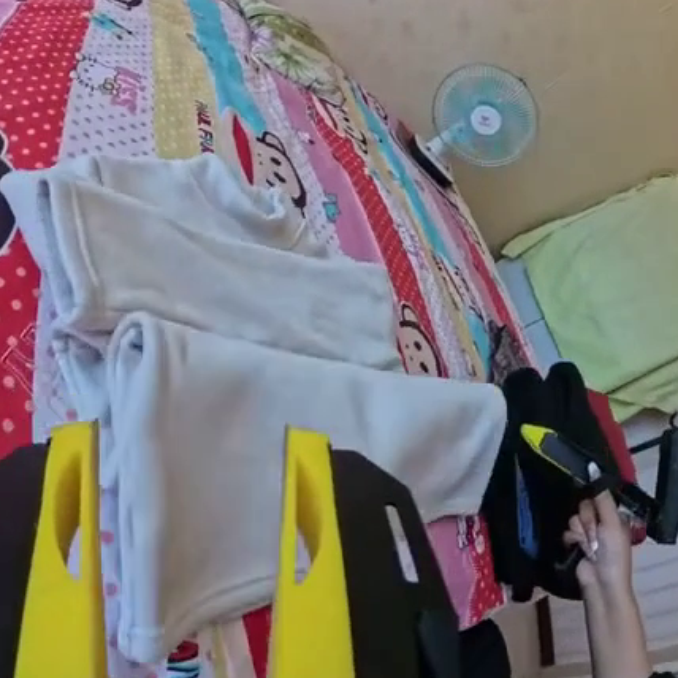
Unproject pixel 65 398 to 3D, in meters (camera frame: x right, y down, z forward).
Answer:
(-0.207, 0.040, 0.295)

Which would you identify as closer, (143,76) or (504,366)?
(143,76)

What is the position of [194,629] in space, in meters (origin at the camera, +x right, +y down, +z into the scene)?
(-0.102, 0.223, 0.281)

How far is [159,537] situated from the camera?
26.7 centimetres

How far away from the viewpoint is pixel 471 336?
4.030 feet

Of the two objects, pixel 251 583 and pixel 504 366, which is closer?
pixel 251 583

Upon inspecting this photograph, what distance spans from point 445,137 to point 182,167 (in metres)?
1.70

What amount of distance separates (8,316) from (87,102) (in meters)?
0.40

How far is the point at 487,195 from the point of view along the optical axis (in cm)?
258.8

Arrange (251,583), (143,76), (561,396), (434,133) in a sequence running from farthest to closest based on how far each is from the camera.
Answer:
(434,133) > (561,396) > (143,76) > (251,583)

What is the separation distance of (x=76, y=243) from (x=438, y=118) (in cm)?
194.1

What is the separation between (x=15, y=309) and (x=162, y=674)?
0.32 meters

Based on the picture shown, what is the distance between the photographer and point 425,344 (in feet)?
3.09

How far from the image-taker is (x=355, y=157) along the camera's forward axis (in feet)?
4.12

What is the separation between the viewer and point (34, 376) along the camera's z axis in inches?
11.21

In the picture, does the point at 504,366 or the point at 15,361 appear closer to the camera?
the point at 15,361

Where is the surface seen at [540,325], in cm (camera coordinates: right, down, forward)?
(122.4, -11.9, 266.2)

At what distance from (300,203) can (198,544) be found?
2.230ft

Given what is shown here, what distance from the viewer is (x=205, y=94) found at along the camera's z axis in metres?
0.79

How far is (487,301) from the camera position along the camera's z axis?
1554 mm

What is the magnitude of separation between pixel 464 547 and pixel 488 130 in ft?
5.57

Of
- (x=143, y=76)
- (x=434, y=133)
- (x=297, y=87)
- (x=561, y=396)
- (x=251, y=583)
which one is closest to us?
(x=251, y=583)

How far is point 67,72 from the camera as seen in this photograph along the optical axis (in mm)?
527
